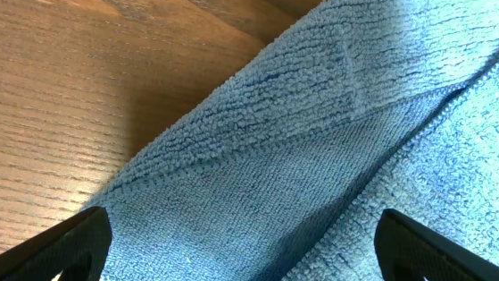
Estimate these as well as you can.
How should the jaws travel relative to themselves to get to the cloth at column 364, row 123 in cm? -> 5.9 cm right, 1.1 cm up, 5.1 cm forward.
